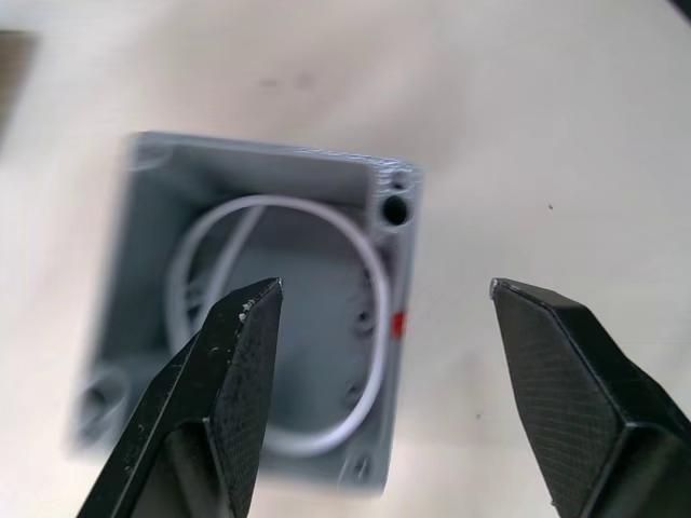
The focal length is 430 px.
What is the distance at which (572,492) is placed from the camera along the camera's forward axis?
0.216 ft

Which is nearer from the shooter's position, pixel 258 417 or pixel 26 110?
pixel 258 417

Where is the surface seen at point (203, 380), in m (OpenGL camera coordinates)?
(-0.021, -0.018, -0.062)

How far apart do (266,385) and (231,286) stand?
0.147 feet

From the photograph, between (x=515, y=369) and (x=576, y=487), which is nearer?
(x=576, y=487)

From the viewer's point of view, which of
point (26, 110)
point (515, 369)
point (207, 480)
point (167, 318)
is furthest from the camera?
point (26, 110)

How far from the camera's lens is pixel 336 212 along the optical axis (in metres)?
0.113

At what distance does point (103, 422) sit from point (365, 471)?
0.063 m

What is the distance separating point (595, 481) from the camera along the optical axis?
6.0 cm

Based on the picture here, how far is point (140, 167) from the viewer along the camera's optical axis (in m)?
0.106

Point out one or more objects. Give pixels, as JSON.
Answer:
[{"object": "box", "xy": [313, 270]}]

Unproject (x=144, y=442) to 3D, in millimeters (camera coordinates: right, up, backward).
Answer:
(-26, -24, -55)

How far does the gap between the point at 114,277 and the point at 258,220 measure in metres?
0.041

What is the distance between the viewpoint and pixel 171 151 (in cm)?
10.6

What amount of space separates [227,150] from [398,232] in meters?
0.044

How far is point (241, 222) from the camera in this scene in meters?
0.121

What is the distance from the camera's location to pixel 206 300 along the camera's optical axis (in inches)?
4.68

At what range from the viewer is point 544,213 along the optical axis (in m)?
0.143
